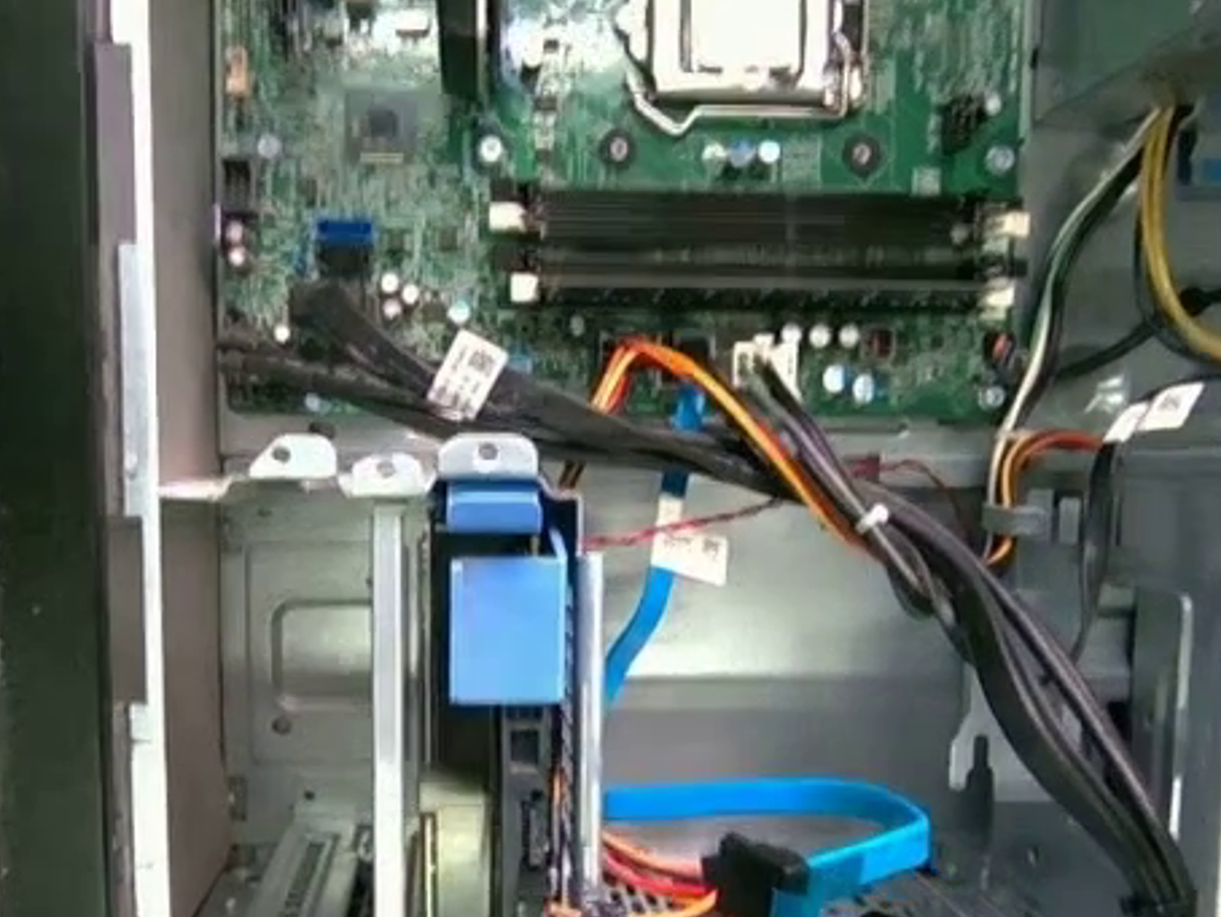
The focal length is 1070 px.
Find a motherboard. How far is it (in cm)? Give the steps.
Location: (563, 127)
Edges: (216, 161), (1017, 161)
Size in the image = 1017 - 216 = 801 px
Physical size ≈ 24.2 cm
Distance from the camera = focal length * physical size / size in the image = 1070 * 24.2 / 801 = 32.3 cm
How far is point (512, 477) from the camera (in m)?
0.188
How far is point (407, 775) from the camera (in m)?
0.199
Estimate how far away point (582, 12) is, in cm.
31.7
